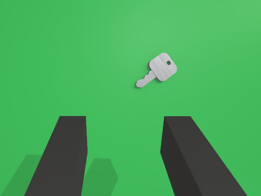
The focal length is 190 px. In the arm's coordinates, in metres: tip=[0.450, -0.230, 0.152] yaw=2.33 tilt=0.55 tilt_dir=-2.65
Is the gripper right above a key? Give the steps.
Key: pixel (159, 70)
Spot straight below the gripper: (107, 124)
Error right in the image ≈ 0.047 m
Error up in the image ≈ 0.046 m
Image right, in the arm's axes = (cos(yaw), sin(yaw)) = (cos(2.33), sin(2.33)) = (-0.688, 0.725)
Image up, in the arm's axes = (-sin(yaw), cos(yaw)) = (-0.725, -0.688)
Move = error right * image right + error up * image up = 0.047 * (-0.688, 0.725) + 0.046 * (-0.725, -0.688) = (-0.066, 0.002) m
New position = tip + move = (0.450, -0.230) + (-0.066, 0.002) = (0.384, -0.228) m
Length of the move = sqrt((-0.066)^2 + 0.002^2) = 0.066 m
Lined up (within 0.02 m)? 0.066 >= 0.02, so no
